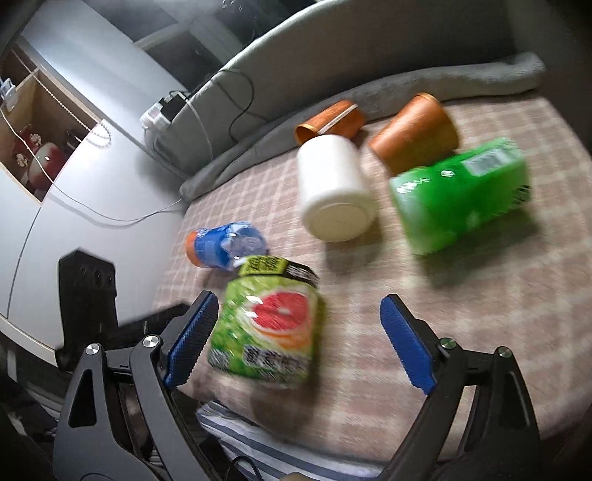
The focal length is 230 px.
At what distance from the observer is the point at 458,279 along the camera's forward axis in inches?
5.49

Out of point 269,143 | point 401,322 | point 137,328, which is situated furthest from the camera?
point 269,143

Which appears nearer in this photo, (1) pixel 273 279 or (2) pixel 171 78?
(1) pixel 273 279

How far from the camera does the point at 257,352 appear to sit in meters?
0.131

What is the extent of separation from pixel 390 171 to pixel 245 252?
0.178 metres

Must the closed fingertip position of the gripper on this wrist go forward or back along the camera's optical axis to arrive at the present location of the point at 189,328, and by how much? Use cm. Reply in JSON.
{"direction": "back", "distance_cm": 4.8}

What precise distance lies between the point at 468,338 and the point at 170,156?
68.2 cm

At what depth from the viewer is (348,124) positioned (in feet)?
0.891

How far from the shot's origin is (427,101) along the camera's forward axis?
0.530 feet

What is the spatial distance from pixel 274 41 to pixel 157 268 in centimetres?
58.6

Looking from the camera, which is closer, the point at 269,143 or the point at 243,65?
the point at 243,65

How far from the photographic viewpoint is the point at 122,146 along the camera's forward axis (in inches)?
18.28

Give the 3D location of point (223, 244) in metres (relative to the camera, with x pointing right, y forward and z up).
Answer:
(-0.083, 0.247, -0.012)

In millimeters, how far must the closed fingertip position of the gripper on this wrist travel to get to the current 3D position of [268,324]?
34

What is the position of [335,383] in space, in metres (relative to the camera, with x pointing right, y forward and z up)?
(0.030, 0.155, -0.122)

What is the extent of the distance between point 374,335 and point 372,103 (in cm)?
29.2

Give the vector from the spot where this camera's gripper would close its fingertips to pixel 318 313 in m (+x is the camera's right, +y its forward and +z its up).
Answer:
(0.018, 0.071, -0.037)

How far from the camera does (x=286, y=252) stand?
270mm

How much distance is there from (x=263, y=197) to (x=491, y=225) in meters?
0.318

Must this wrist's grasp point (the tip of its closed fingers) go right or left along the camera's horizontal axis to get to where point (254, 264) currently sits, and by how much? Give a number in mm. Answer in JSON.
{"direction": "left", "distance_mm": 33}

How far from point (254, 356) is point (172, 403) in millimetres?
90

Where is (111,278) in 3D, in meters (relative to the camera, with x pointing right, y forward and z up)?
(-0.210, 0.190, -0.051)

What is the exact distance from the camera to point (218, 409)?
0.194 m

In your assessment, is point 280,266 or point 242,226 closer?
point 280,266

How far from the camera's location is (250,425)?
0.560 ft

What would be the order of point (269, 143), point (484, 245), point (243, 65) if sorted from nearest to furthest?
point (484, 245) < point (243, 65) < point (269, 143)

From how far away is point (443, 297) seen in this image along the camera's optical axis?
0.141 meters
